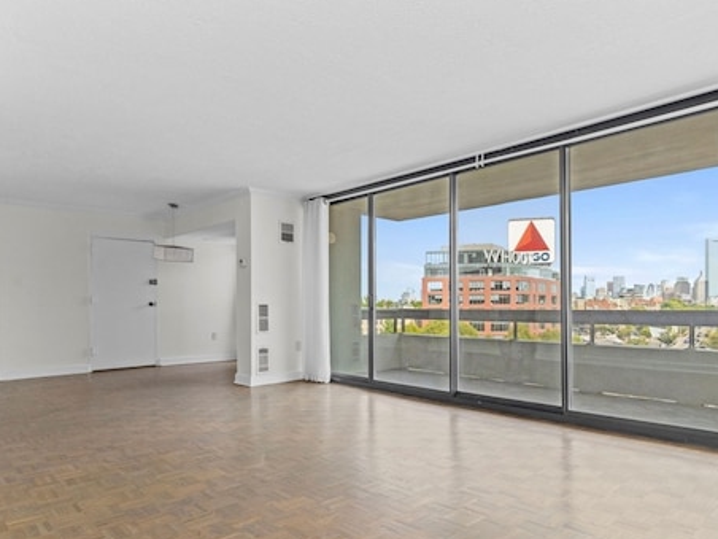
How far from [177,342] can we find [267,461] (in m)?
6.37

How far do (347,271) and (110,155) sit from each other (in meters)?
3.09

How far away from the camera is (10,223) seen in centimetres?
779

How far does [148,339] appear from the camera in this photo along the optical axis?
8.88 metres

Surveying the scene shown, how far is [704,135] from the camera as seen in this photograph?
377 centimetres

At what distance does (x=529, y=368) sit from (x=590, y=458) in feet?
5.02

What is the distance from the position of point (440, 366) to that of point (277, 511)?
3.45 metres

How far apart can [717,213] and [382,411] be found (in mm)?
3356

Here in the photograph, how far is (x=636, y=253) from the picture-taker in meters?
4.12

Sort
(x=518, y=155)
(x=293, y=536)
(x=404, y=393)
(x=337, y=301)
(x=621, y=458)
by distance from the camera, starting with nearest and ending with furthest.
(x=293, y=536)
(x=621, y=458)
(x=518, y=155)
(x=404, y=393)
(x=337, y=301)

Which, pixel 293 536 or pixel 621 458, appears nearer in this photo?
pixel 293 536

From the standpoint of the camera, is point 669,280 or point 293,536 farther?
point 669,280

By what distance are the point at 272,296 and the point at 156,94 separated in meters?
3.54

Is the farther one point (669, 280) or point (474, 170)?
point (474, 170)

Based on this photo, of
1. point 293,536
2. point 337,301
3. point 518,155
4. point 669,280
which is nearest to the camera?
point 293,536

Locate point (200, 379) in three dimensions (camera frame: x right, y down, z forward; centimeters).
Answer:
(-226, 160, 737)

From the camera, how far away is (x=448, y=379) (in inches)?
219

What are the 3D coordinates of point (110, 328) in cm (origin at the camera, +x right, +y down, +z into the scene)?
(-405, 99, 852)

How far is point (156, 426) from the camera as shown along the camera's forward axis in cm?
452

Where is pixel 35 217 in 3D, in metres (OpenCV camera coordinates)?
(-4.82, -0.76, 8.01)

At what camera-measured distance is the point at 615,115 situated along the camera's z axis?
13.3 ft

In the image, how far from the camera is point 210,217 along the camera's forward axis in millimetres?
7700

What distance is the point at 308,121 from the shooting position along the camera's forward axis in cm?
437
